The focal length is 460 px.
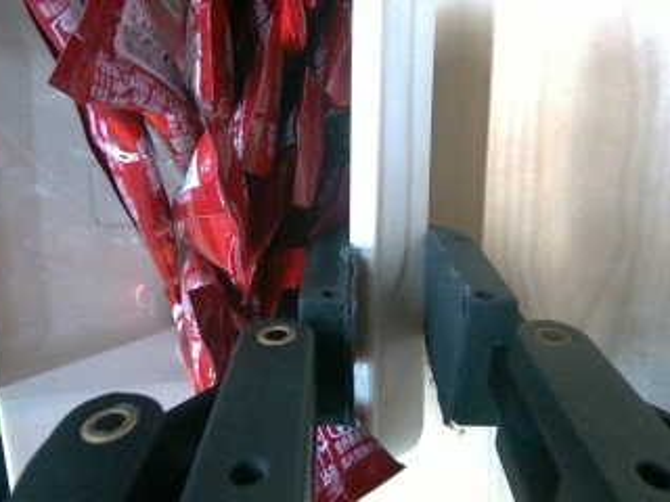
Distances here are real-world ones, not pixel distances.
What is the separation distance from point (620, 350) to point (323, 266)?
0.245 feet

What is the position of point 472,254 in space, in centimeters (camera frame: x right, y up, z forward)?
(2.7, -0.1, 8.9)

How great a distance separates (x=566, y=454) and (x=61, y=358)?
0.161 metres

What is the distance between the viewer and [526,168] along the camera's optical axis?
0.399ft

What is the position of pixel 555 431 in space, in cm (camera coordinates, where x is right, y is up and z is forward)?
(2.7, -2.2, 5.5)

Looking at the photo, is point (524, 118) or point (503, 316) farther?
point (524, 118)

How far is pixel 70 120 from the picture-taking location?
156 millimetres

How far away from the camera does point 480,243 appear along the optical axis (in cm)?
13.6

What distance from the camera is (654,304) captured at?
99 mm

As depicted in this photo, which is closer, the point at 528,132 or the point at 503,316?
the point at 503,316

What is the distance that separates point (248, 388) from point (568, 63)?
0.107 metres

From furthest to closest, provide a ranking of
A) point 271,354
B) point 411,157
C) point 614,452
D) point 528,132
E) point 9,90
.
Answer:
point 9,90 → point 528,132 → point 411,157 → point 271,354 → point 614,452

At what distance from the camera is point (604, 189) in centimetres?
10.5

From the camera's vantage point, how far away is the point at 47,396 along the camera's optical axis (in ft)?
0.483

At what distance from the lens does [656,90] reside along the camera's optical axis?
9.5cm

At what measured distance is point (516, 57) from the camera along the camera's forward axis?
0.398ft

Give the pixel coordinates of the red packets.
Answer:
(216, 189)

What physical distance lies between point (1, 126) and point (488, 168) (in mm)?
152
